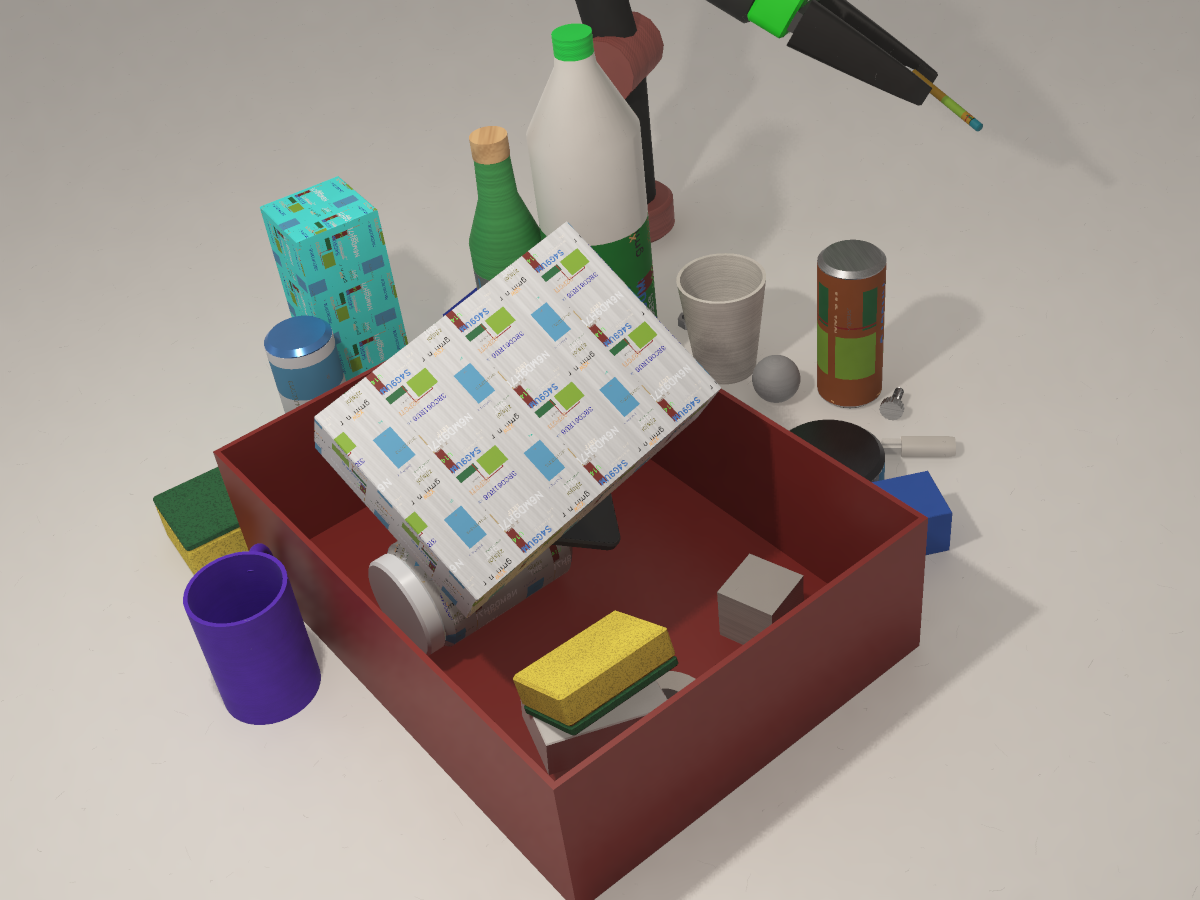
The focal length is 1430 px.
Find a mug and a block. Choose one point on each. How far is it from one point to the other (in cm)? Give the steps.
Mug: pixel (256, 648), depth: about 93.2 cm
Block: pixel (757, 598), depth: about 96.0 cm
Offset across the image: about 33.2 cm
Depth offset = 96.0 - 93.2 = 2.8 cm
Total distance = sqrt(offset across the image^2 + depth offset^2) = sqrt(33.2^2 + 2.8^2) = 33.3 cm
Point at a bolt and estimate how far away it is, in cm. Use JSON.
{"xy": [893, 405], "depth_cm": 114.6}
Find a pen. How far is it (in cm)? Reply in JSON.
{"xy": [951, 103], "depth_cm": 117.7}
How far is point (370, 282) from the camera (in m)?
1.148
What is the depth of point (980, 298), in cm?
127.2
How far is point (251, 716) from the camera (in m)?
0.973
